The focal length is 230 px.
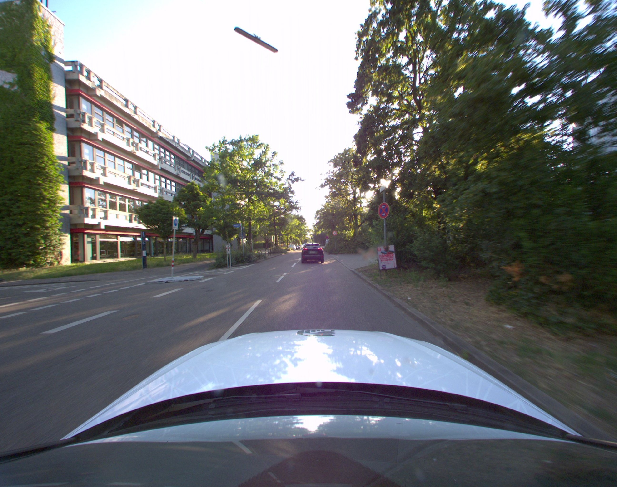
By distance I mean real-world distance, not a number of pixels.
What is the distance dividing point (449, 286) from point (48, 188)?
90.0 ft

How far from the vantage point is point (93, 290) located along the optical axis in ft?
31.6

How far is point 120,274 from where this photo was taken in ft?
51.8

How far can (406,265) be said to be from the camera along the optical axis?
10.6 metres

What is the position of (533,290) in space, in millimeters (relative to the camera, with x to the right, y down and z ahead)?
(3508, 766, 3663)

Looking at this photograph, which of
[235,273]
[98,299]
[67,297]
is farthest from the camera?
[235,273]

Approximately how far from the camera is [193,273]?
1502 cm

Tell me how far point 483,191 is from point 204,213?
21.2 metres

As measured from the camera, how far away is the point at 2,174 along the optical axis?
1771cm

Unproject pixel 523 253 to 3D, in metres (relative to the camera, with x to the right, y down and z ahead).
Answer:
(3.54, 0.20, 3.88)

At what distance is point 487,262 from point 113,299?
11.0 m

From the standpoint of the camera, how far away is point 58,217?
1832 cm

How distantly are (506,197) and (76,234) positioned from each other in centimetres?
3034

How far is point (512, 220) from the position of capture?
13.1ft

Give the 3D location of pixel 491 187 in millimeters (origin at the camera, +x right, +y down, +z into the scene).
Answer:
(3279, -999, 4236)

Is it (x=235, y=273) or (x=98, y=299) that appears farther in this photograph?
(x=235, y=273)

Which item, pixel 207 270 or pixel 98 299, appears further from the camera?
pixel 207 270

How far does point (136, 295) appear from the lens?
8030 millimetres

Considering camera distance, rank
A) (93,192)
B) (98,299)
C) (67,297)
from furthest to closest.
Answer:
(93,192) → (67,297) → (98,299)

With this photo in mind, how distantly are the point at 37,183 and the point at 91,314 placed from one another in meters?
20.0

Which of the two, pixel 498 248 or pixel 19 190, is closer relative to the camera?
pixel 498 248

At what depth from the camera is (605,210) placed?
317cm

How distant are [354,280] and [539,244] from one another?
6.21m
